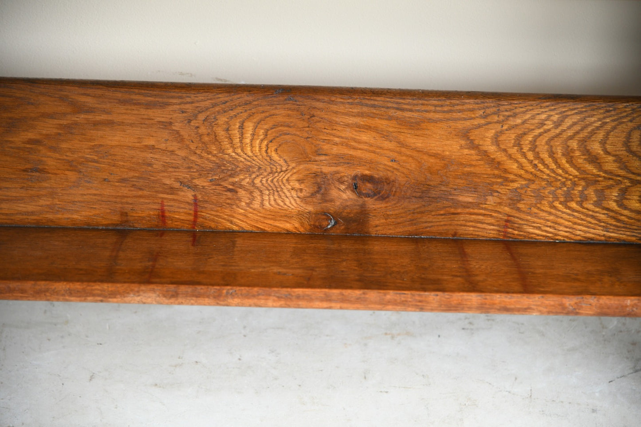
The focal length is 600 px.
Query: Please estimate the real-world length of the small wood knot near (371, 186), taking its longest visible dimension.
Result: Approximately 31 millimeters.
Query: the depth at the small wood knot near (371, 186)?
Result: 463 millimeters, roughly.
